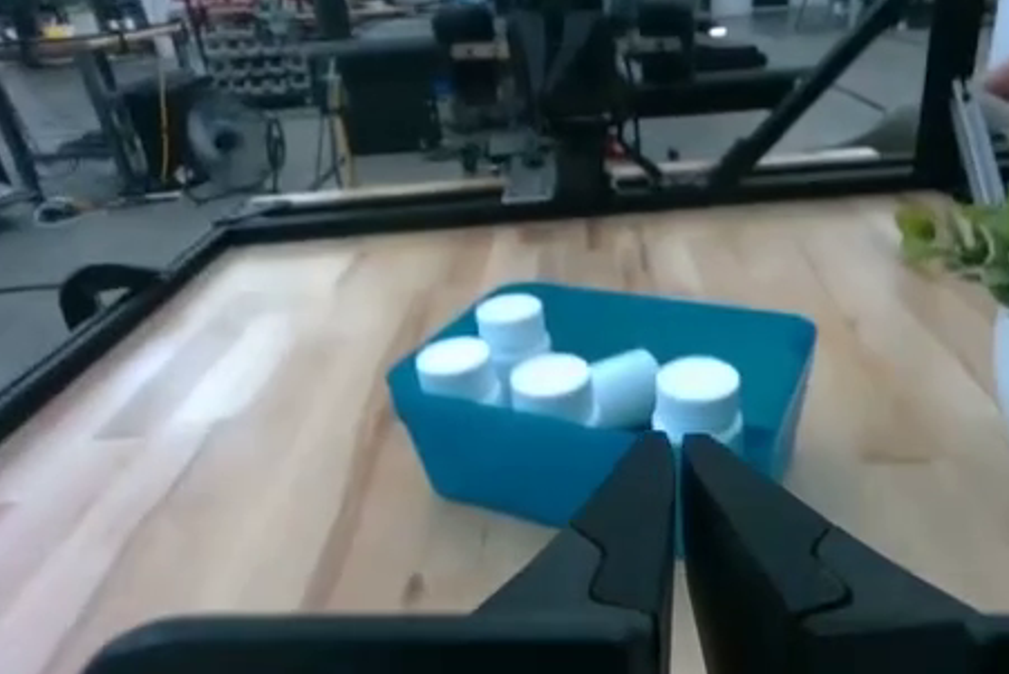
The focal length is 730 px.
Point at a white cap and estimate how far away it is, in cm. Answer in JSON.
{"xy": [696, 401], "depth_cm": 29.2}
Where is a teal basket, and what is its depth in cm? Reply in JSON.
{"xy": [517, 464], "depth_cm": 30.1}
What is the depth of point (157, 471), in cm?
35.3
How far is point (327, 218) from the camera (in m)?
0.597
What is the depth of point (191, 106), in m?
2.974
